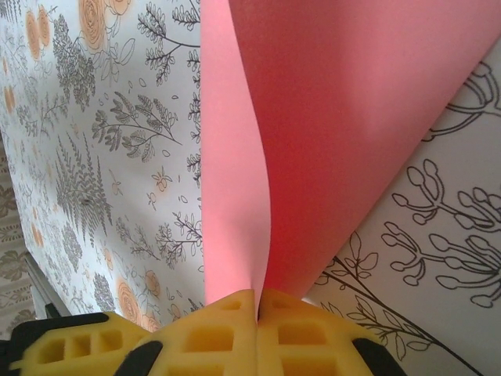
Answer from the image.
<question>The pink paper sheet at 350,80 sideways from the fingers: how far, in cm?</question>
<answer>right 2.0 cm</answer>
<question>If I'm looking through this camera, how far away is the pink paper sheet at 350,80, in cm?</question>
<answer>6.5 cm</answer>
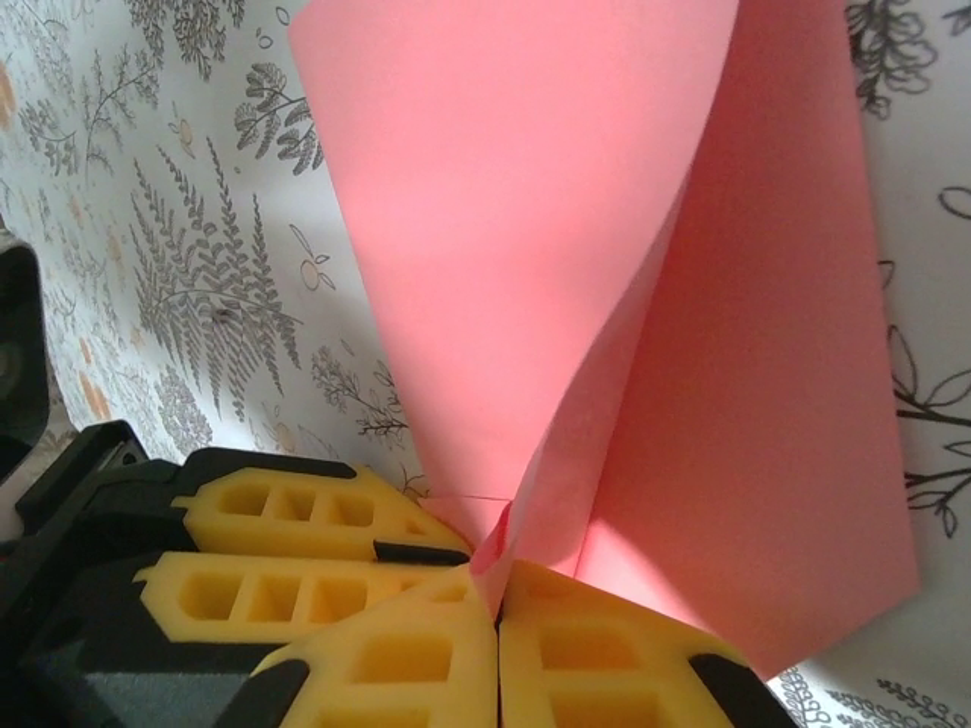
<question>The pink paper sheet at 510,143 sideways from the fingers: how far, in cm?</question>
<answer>right 0.2 cm</answer>
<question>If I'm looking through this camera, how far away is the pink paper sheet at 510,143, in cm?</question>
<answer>9.3 cm</answer>
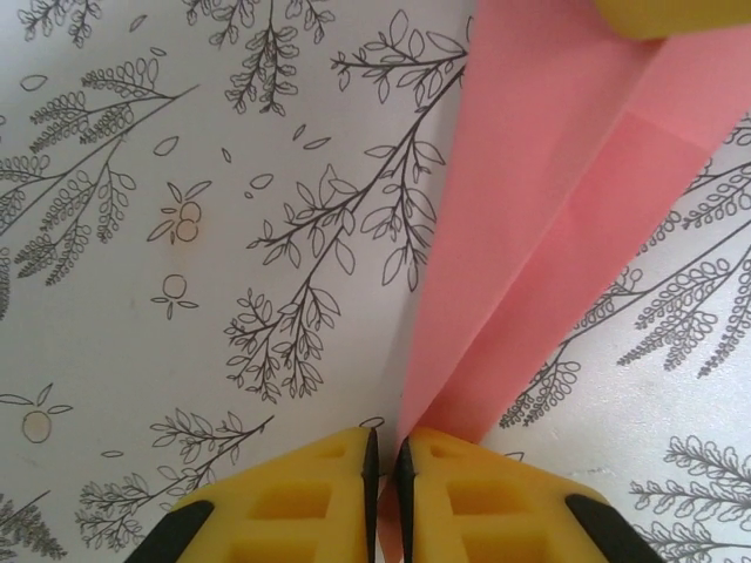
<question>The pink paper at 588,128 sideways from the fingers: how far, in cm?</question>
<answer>right 3.4 cm</answer>
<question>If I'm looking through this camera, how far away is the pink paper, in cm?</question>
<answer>7.7 cm</answer>
